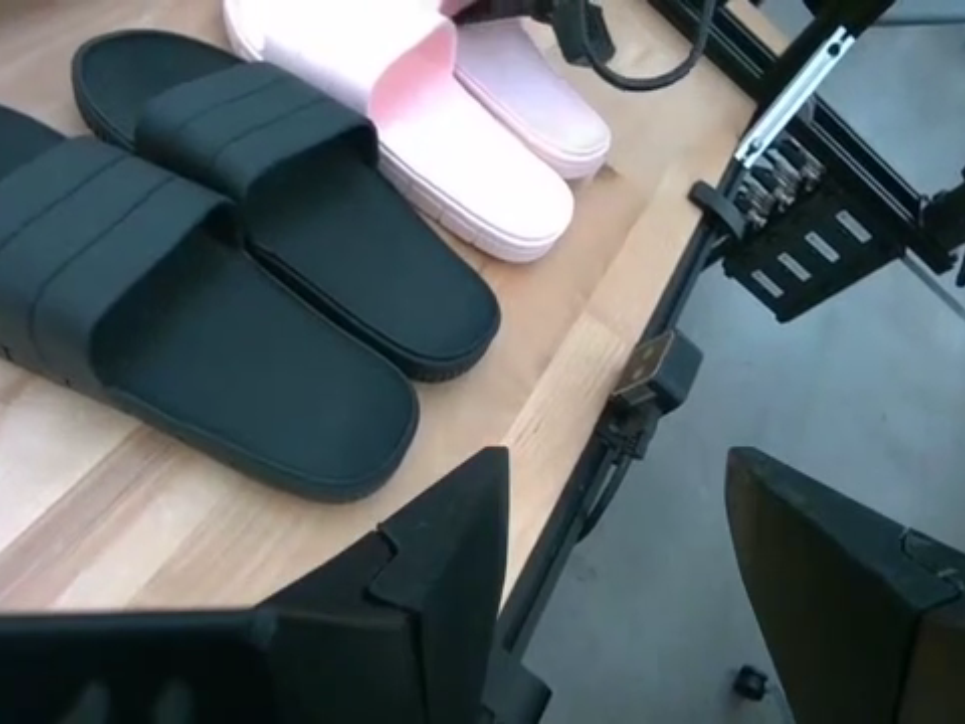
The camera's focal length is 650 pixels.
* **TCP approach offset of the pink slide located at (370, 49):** 29.5 centimetres
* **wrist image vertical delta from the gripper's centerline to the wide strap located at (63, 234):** up by 2.1 centimetres
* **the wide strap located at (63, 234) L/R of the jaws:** left
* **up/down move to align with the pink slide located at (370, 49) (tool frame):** up by 9.9 centimetres
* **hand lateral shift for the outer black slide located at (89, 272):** left by 18.5 centimetres
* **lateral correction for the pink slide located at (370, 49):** left
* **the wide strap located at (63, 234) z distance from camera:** 23.9 centimetres
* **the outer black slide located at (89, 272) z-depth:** 23.6 centimetres
